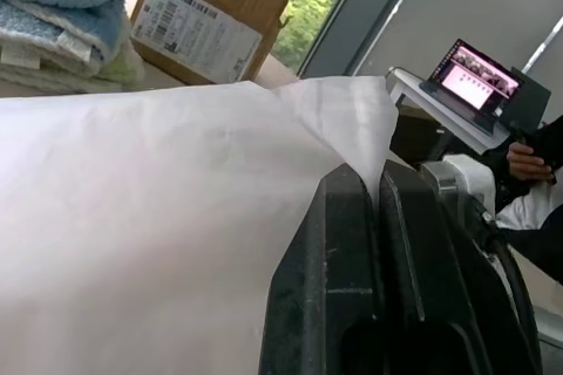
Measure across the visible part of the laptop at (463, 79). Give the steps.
Physical size ≈ 18.4 cm
Edge pixels: (440, 64), (505, 107)
Size in pixels = √((505 − 440)² + (107 − 64)²) = 78 px
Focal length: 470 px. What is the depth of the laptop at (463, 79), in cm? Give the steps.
Depth = focal length × physical size / size in pixels = 470 × 18.4 / 78 = 110.9 cm
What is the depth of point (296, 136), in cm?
10.9
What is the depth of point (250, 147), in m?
0.108
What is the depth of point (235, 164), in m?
0.106
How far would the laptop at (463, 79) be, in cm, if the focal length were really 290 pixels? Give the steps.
Depth = focal length × physical size / size in pixels = 290 × 18.4 / 78 = 68.4 cm
